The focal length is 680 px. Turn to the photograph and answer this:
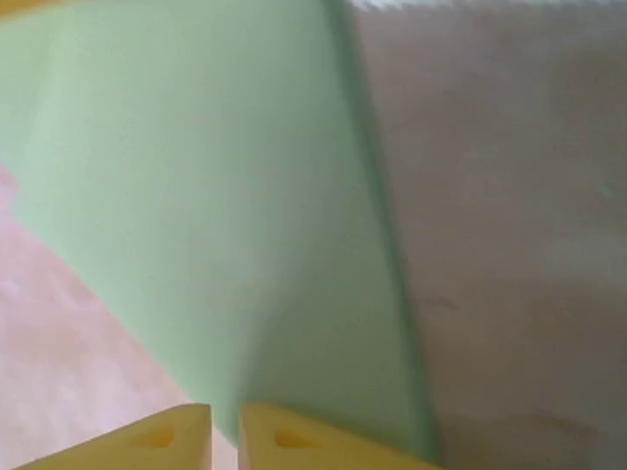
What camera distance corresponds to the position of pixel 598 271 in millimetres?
71

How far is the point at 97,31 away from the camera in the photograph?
0.312 ft

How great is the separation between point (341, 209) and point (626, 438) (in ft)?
0.125

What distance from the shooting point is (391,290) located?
0.084m

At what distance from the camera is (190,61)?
8.8cm

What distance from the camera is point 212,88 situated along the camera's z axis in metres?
0.088

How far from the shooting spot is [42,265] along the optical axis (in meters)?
0.124

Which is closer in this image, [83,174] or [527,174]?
[527,174]

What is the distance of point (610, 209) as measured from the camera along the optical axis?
0.068 metres

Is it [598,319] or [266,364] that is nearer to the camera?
[598,319]

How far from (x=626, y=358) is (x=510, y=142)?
2.4 centimetres

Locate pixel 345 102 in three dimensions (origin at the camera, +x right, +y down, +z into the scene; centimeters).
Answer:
(0.4, -1.5, 7.8)

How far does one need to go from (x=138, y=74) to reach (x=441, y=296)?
51 mm

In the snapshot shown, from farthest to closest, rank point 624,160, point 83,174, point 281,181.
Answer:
point 83,174 → point 281,181 → point 624,160

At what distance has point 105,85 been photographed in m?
0.098

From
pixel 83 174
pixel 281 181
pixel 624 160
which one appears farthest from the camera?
pixel 83 174

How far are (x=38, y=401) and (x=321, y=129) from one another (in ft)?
0.320

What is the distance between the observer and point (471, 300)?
0.079 m

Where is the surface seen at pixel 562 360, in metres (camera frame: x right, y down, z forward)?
(0.026, 0.013, 0.076)

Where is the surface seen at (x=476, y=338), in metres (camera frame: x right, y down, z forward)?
(0.018, 0.011, 0.081)

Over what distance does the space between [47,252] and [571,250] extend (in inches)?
3.54

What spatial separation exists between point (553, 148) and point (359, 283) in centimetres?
2.9

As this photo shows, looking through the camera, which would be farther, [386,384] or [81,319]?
[81,319]
